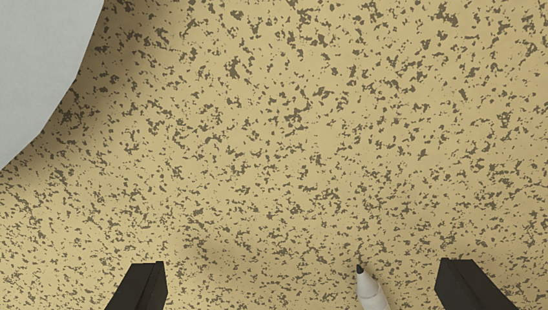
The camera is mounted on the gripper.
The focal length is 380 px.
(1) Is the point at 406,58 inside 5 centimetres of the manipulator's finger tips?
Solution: no
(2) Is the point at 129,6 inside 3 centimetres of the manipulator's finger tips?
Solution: no
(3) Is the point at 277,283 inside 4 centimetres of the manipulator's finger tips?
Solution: yes
